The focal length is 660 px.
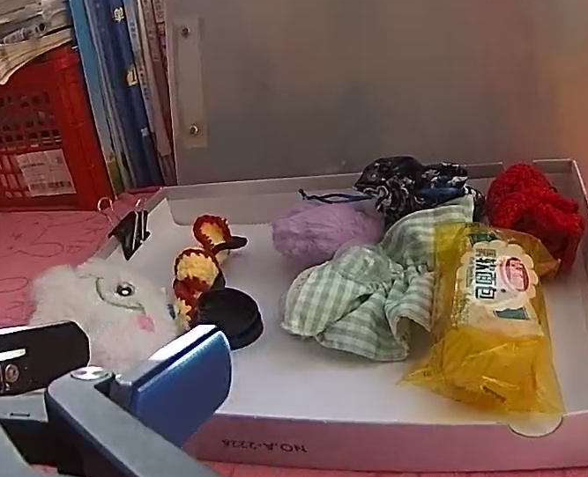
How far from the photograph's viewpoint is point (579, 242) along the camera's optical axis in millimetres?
345

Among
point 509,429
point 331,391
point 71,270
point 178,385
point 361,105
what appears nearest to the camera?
point 178,385

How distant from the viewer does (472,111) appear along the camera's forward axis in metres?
0.425

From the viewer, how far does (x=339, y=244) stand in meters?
0.354

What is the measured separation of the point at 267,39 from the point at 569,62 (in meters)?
0.215

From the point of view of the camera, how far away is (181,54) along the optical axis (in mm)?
484

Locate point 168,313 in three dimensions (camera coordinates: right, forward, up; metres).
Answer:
(-0.068, 0.348, -0.040)

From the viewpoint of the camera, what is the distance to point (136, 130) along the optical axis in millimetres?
549

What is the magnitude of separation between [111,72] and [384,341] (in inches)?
13.59

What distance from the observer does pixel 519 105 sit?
0.411 metres

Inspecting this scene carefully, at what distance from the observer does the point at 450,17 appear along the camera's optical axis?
41.3 cm

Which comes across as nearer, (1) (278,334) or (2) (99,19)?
(1) (278,334)

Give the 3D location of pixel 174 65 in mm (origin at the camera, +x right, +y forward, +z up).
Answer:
(-95, 488, 129)

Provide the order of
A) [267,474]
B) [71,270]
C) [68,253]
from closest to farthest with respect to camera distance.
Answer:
[267,474] < [71,270] < [68,253]

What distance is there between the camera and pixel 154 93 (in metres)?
0.529

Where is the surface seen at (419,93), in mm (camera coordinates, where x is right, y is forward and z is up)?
(85, 437, 100)

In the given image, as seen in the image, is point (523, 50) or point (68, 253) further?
point (68, 253)

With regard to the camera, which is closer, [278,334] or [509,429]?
[509,429]

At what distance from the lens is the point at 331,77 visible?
17.95 inches

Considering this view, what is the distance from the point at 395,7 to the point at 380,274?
0.201 m

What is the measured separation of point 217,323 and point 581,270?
201 millimetres

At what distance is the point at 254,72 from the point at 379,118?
99 millimetres

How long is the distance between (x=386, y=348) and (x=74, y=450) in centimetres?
24.3
